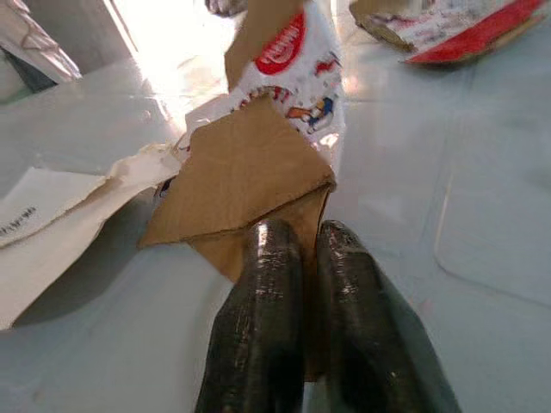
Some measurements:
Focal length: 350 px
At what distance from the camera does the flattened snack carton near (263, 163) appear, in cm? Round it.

14 cm

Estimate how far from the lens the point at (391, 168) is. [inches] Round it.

6 in

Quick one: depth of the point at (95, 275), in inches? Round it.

6 in

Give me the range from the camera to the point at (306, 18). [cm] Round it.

14 cm

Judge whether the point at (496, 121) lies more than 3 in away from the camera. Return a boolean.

True

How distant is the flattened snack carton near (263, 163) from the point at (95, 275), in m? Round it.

0.10 m

